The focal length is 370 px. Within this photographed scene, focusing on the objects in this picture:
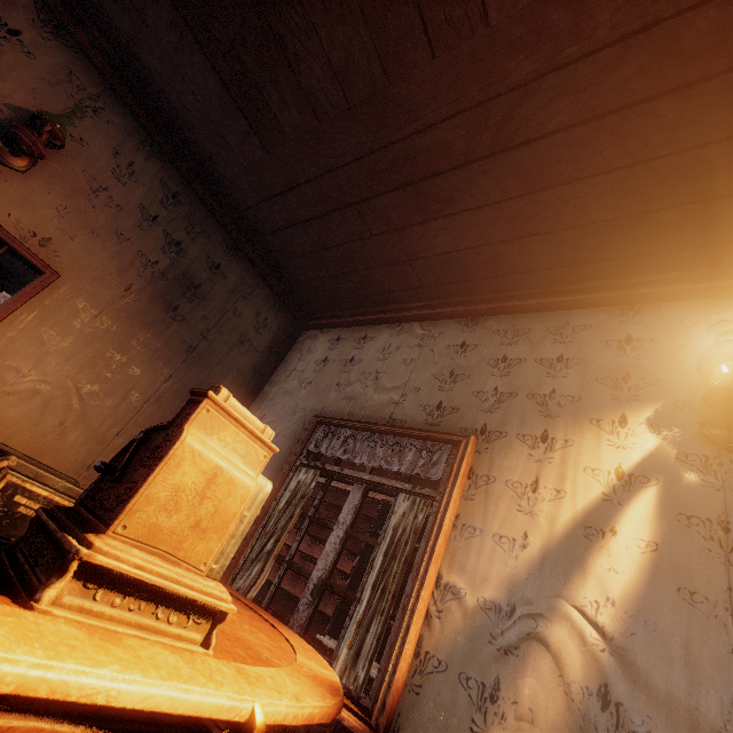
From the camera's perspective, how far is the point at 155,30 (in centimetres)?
280

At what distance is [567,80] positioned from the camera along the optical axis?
2.04 m

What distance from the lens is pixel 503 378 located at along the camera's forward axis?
2.79 m

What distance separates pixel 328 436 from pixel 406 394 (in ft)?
2.52

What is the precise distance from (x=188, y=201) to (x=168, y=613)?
12.5 ft

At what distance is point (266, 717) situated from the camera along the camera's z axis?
865mm

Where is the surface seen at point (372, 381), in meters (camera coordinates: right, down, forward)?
(0.06, 0.15, 3.50)

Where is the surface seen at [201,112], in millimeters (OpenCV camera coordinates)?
(-1444, -2213, 3197)

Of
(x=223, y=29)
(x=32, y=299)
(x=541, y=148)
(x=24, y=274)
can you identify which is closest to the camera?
(x=541, y=148)

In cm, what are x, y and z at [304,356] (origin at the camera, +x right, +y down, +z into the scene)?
(-75, -12, 443)

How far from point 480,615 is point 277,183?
366 cm

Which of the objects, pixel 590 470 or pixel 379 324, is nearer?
pixel 590 470

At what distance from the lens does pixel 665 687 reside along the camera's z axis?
1.42 m

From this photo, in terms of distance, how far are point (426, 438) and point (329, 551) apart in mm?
1033

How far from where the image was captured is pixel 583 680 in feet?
5.05

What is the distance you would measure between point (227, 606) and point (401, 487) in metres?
1.62

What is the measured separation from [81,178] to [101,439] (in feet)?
7.11

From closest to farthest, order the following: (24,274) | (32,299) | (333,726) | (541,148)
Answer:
(333,726) → (541,148) → (32,299) → (24,274)

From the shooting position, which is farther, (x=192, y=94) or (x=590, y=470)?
(x=192, y=94)

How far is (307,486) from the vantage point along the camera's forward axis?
2.94 meters

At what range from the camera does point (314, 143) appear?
2.97 metres

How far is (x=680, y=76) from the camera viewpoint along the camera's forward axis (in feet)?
6.07

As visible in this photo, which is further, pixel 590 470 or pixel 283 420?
pixel 283 420
